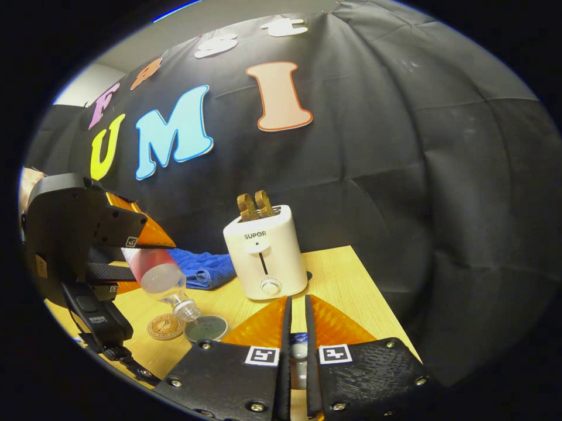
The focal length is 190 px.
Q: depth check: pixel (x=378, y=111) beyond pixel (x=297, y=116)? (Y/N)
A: N
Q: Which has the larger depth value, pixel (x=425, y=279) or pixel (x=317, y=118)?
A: pixel (x=317, y=118)
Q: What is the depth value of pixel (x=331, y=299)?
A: 27.3 cm
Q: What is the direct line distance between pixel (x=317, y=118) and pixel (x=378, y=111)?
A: 17.9 cm
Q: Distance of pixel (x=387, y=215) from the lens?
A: 44.0 cm
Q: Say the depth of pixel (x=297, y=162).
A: 50.0 cm
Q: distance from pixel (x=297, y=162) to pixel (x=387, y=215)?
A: 29.4 cm
